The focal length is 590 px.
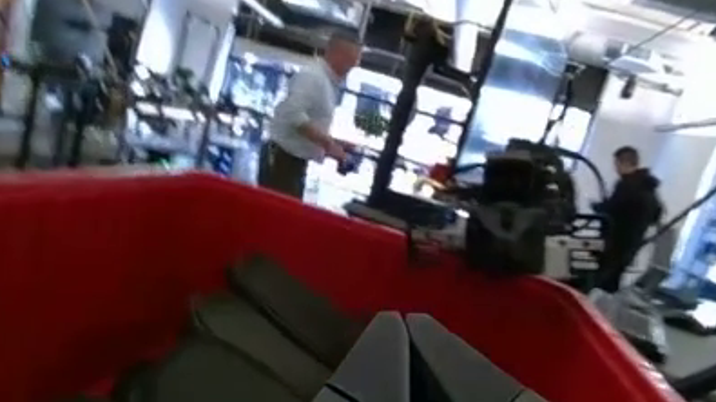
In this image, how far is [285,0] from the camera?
6.002m

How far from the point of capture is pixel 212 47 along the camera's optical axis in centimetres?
579.2

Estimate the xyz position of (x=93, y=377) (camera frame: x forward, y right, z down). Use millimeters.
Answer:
(520, -240, 160)

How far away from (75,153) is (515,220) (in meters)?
4.712

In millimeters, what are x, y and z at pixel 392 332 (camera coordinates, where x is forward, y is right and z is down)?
(94, 6, 21)

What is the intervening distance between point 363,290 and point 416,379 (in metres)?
0.504

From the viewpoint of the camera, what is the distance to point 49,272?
42.8cm

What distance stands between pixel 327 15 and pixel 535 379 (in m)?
5.803

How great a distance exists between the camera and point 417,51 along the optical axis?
1.259m

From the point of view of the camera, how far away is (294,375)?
47.6 centimetres

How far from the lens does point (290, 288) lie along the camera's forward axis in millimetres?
571

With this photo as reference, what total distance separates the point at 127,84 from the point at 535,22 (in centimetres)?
440.1

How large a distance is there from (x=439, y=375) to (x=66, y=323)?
46.1cm

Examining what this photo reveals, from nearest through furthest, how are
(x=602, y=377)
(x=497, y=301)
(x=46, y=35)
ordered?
1. (x=602, y=377)
2. (x=497, y=301)
3. (x=46, y=35)

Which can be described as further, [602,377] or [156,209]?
[156,209]

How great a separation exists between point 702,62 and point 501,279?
5.764 m

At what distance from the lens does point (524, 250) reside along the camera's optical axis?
1.678ft

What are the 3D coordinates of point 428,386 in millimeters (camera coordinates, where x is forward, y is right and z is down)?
(84, 10, 27)

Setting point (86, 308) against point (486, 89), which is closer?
point (86, 308)

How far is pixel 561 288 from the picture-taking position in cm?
54.0

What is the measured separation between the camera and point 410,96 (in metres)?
1.279

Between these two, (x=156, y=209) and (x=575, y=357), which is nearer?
(x=575, y=357)

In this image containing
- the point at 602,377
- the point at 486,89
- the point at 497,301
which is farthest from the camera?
the point at 486,89
